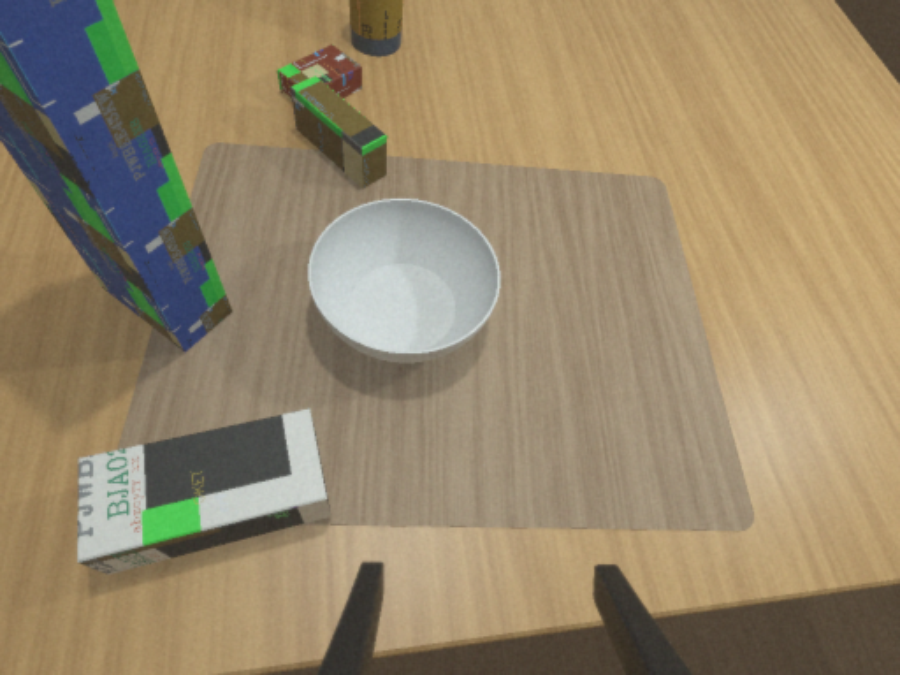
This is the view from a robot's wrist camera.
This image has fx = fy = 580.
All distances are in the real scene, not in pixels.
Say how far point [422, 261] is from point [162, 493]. approximately 19.9 centimetres
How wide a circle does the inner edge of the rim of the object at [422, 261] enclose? approximately 10.5 centimetres
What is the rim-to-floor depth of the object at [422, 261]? approximately 3.7 centimetres
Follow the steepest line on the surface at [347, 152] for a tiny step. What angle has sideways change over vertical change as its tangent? approximately 0 degrees
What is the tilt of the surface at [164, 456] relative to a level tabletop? approximately 0 degrees
